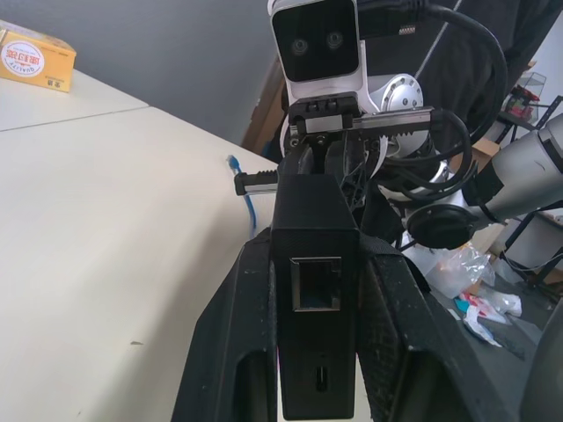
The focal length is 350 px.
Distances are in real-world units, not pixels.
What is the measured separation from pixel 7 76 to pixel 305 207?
58.9 centimetres

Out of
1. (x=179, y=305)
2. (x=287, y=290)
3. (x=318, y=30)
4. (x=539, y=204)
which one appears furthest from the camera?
(x=539, y=204)

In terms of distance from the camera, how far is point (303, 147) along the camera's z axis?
17.5 cm

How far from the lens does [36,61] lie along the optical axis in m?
0.49

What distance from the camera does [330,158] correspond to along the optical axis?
0.16 meters

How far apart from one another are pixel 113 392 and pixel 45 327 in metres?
0.06

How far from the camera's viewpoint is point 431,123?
0.17 meters

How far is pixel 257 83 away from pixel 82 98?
430 millimetres

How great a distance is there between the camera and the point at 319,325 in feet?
0.27

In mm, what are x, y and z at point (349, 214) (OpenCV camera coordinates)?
(17, 0, 87)

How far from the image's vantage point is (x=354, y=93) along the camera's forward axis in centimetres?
17.5

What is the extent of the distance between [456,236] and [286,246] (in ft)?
1.02

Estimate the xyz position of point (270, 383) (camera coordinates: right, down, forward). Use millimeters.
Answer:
(-2, 30, 61)

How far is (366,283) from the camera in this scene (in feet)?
0.25

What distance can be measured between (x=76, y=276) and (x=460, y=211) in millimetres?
328

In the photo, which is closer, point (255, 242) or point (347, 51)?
point (255, 242)

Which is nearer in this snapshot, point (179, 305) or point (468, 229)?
point (179, 305)

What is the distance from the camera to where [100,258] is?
255mm

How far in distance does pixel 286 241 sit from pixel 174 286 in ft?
0.68

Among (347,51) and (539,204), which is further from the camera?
(539,204)

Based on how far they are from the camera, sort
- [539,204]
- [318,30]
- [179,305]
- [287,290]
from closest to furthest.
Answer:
[287,290], [318,30], [179,305], [539,204]

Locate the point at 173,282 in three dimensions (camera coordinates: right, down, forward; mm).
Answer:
(-84, 53, 267)

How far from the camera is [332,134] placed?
17.6 centimetres
